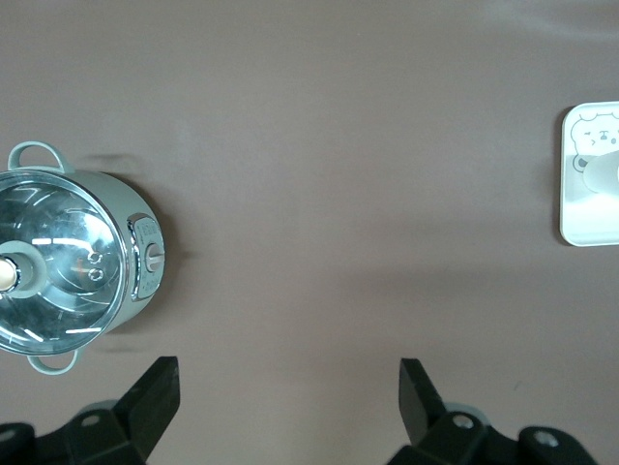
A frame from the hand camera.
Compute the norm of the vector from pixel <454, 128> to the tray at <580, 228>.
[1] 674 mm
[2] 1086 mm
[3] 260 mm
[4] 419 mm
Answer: 3
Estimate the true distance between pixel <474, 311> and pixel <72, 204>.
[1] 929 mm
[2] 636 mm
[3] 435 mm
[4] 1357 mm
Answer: 2
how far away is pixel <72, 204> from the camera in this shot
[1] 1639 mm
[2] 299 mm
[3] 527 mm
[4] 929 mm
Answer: 3
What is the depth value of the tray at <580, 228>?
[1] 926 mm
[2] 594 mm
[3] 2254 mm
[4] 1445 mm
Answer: 2
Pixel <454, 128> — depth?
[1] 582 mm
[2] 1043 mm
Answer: 1
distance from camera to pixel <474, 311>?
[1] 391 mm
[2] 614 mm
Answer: 2
